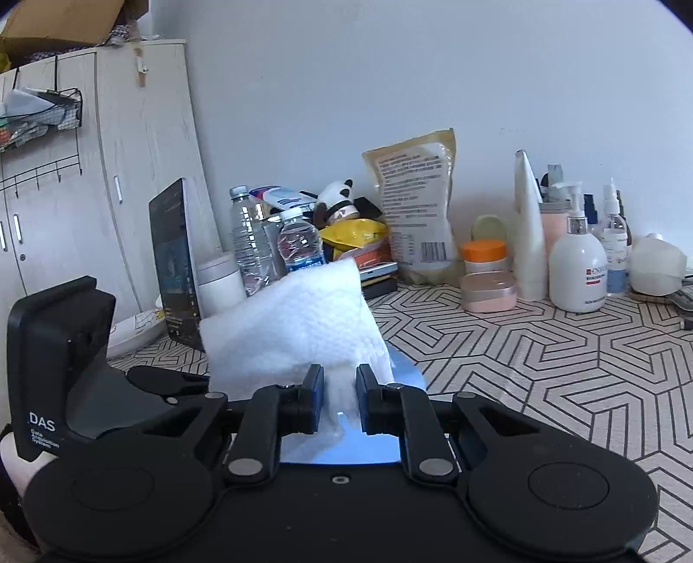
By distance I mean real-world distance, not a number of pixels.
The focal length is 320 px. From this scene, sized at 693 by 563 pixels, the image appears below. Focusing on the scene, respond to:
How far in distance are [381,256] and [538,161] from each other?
12.25 inches

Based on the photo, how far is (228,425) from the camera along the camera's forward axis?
0.083m

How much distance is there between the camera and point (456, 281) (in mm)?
454

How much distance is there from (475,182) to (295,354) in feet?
1.574

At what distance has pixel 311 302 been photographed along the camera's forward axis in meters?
0.141

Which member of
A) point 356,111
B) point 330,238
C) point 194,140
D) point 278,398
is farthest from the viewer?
point 194,140

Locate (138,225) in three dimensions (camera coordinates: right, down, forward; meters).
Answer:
(-0.657, -0.248, 0.887)

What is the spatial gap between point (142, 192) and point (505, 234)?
104.1cm

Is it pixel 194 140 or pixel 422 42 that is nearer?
pixel 422 42

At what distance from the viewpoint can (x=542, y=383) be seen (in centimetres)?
21.2

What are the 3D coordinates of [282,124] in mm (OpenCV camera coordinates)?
(-149, -461, 745)

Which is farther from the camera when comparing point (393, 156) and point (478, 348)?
point (393, 156)

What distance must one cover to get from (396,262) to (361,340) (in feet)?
1.235

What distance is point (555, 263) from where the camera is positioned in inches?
11.97

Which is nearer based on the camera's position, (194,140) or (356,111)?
(356,111)

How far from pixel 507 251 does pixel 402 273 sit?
6.58 inches

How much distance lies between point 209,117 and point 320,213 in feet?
2.407

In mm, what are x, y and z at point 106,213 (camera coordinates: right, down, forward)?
(-732, -277, 794)

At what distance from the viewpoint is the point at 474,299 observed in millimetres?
355

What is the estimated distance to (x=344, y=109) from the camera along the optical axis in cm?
61.8

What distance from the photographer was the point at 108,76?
0.679 meters

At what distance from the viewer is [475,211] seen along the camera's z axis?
1.635ft

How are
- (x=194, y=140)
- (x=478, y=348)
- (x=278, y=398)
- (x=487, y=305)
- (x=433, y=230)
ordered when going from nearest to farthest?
(x=278, y=398) < (x=478, y=348) < (x=487, y=305) < (x=433, y=230) < (x=194, y=140)
